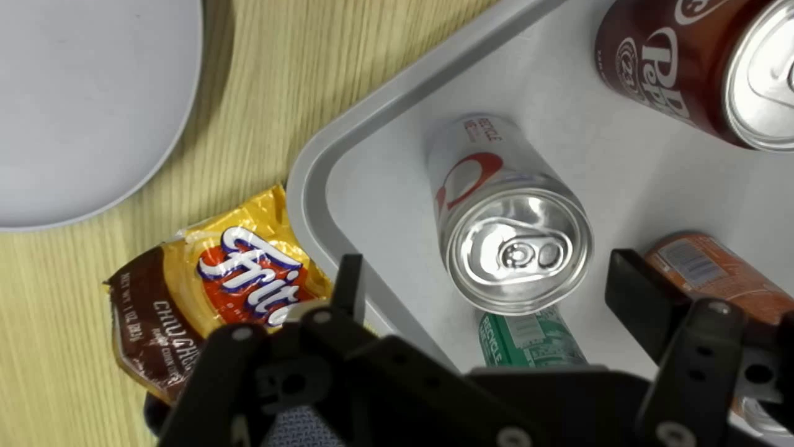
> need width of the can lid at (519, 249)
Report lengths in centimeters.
5.3
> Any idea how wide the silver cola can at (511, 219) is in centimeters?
4.9
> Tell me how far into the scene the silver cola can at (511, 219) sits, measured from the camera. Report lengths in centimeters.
16.0
